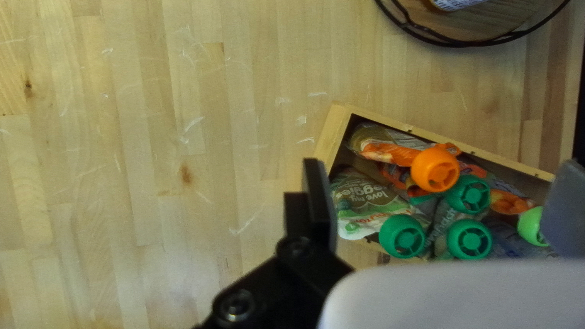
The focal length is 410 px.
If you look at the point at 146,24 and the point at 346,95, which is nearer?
the point at 146,24

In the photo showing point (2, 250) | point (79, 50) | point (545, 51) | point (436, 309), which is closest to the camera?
point (436, 309)

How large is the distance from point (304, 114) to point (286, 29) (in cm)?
8.9

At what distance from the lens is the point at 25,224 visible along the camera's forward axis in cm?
41.1

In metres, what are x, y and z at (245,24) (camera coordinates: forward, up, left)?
(0.410, 0.142, 0.048)

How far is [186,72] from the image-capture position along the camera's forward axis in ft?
1.34

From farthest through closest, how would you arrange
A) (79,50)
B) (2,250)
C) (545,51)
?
1. (545,51)
2. (2,250)
3. (79,50)

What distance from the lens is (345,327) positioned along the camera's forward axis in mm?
80

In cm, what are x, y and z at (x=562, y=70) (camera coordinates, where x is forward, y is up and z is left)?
(48.4, 10.9, -31.1)

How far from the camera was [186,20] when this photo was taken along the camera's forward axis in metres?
0.40

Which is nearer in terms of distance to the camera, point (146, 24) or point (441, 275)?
point (441, 275)

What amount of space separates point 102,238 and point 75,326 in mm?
111

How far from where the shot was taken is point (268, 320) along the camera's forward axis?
106 millimetres

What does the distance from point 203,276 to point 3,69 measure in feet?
0.96

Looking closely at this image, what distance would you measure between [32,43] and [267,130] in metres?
0.24

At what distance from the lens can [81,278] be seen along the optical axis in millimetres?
434

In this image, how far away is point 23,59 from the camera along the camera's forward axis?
37.9cm

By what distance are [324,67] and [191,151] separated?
6.59 inches

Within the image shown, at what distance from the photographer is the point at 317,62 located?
43.2 cm

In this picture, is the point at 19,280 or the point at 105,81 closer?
the point at 105,81

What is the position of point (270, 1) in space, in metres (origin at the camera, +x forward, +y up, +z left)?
(0.410, 0.165, 0.023)

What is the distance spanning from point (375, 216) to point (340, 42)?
7.62 inches

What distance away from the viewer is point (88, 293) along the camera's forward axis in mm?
439
